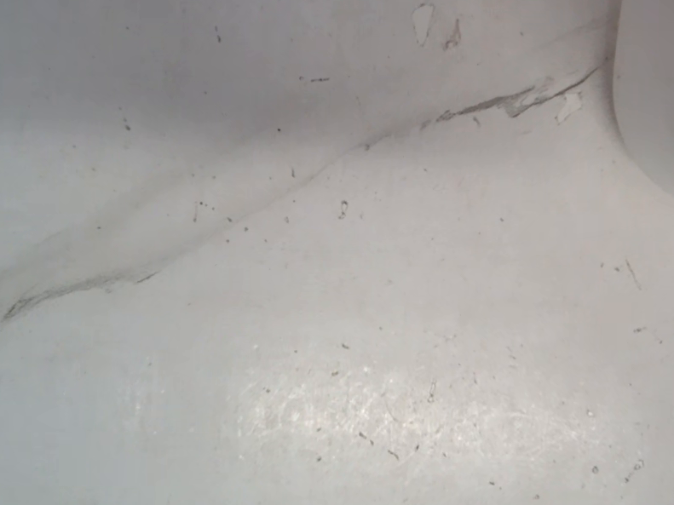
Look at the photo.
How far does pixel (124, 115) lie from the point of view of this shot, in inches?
Approx. 7.3 inches.
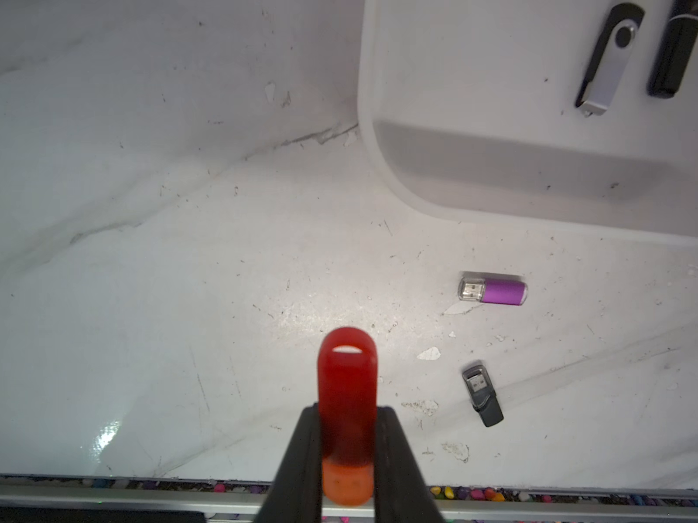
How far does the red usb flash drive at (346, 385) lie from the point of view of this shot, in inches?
Approx. 3.2 inches.
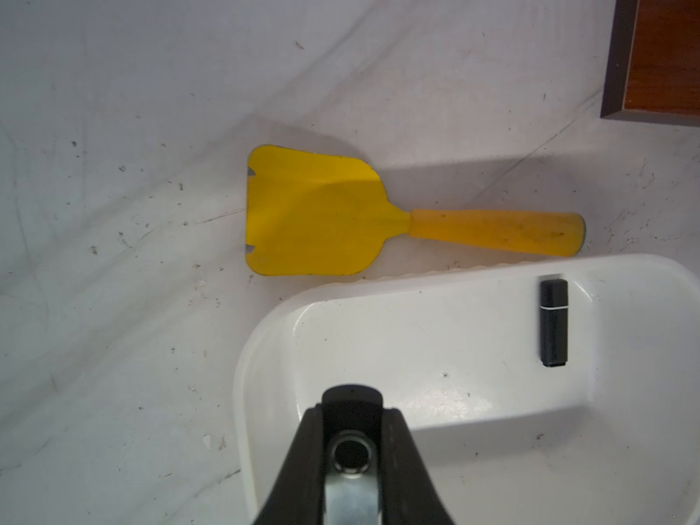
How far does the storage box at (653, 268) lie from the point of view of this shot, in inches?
Approx. 5.7 inches.
